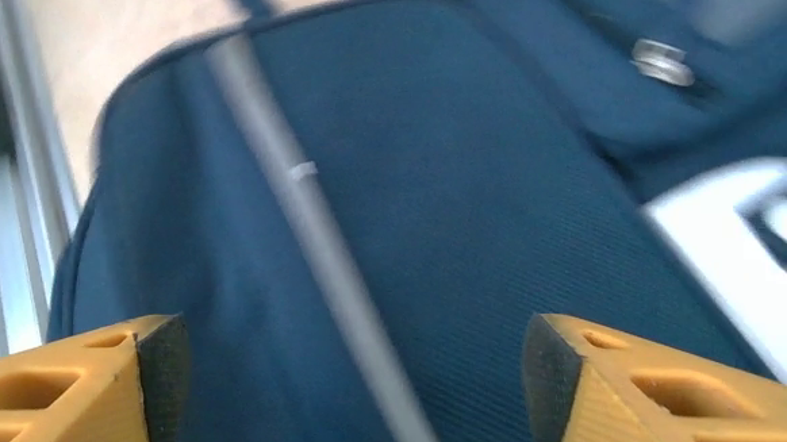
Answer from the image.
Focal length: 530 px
Input: left/right + up/down from the gripper axis to the metal zipper slider at pixel <656, 60>
Answer in a sentence.
Output: The move is 0.11 meters to the right and 0.02 meters up.
Input: What depth would a depth sensor at the camera report for the metal zipper slider at pixel <656, 60>? Tell me briefly.
Output: Somewhere near 0.20 meters.
